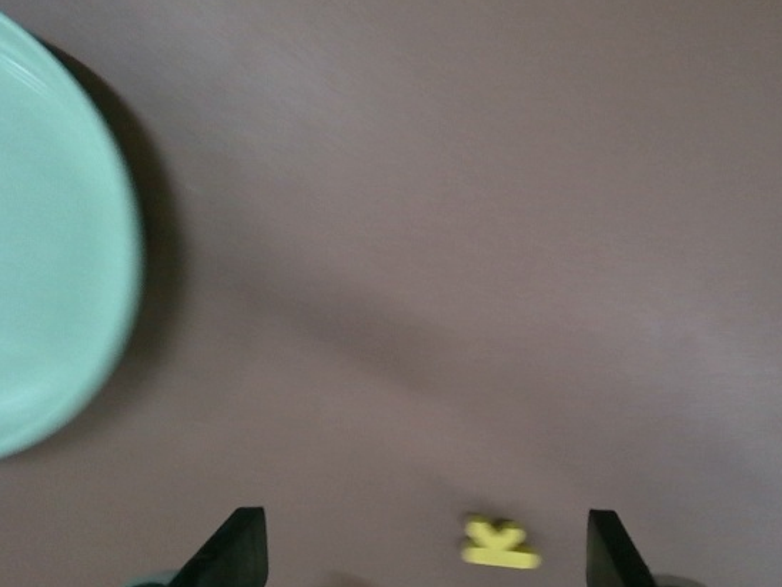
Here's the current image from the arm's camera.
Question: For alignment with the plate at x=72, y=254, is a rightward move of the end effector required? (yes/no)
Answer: no

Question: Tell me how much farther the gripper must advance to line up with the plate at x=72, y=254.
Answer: Around 3.4 in forward.

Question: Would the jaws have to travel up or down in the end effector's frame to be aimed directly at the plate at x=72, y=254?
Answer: Move the gripper up.

